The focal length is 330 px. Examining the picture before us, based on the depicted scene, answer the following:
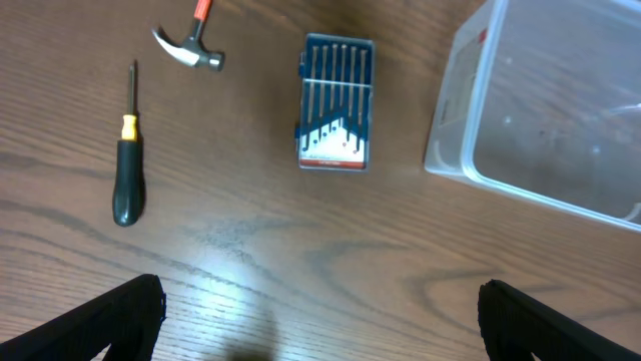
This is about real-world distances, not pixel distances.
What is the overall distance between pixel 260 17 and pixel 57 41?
0.185 metres

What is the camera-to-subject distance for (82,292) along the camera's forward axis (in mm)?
293

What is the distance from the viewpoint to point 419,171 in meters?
0.345

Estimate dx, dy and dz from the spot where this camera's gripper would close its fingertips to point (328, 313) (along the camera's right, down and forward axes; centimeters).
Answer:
(0.6, 10.0, 23.3)

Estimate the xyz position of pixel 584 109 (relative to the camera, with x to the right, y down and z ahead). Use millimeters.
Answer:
(305, -83, 375)

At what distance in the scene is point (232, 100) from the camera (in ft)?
1.035

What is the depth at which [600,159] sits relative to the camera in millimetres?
378

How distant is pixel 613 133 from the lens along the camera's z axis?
1.250 ft

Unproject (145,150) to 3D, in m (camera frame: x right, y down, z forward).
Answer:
(-0.166, -0.028, 0.303)

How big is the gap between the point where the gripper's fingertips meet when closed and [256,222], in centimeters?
23.2

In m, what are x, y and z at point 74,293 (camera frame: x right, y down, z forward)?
(-0.226, 0.102, 0.292)

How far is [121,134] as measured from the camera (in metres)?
0.299

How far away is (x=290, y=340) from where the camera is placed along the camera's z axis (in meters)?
0.323

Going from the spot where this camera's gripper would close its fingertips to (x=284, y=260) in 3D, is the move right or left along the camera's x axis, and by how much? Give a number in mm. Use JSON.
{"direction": "left", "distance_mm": 37}

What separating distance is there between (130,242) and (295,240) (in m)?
0.154

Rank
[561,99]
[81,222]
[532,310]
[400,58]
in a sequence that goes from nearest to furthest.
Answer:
[532,310], [81,222], [400,58], [561,99]

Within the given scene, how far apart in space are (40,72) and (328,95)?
0.261 metres

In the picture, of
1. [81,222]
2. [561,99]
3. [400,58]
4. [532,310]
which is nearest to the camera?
[532,310]

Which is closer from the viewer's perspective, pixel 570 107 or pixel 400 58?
pixel 400 58

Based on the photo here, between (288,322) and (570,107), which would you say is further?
(570,107)

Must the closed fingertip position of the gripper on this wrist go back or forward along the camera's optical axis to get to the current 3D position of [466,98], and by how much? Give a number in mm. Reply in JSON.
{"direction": "forward", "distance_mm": 169}

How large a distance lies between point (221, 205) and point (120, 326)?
243mm

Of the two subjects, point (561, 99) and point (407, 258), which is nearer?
point (407, 258)

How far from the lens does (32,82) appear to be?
0.947 feet

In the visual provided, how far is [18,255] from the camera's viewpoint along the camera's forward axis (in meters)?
0.286

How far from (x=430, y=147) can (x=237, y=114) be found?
0.195 meters

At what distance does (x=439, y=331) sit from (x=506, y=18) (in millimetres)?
353
